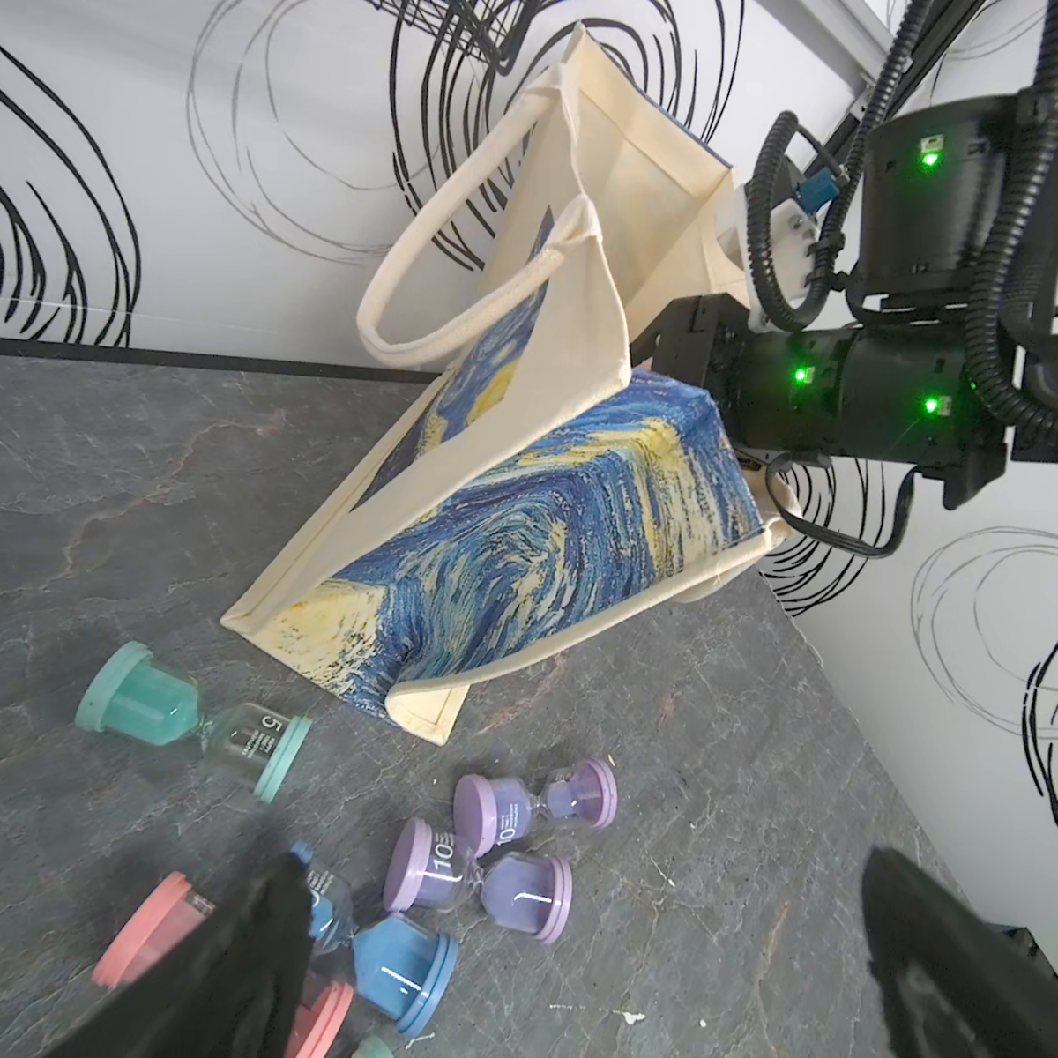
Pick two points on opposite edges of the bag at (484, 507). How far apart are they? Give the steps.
True span ~ 40.3 cm
Endpoints: (328, 689), (715, 240)
Span in pixels = sqrt((715 - 328)**2 + (689 - 240)**2) = 593 px
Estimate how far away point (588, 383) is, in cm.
18.1
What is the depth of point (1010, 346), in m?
0.216
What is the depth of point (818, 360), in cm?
26.6
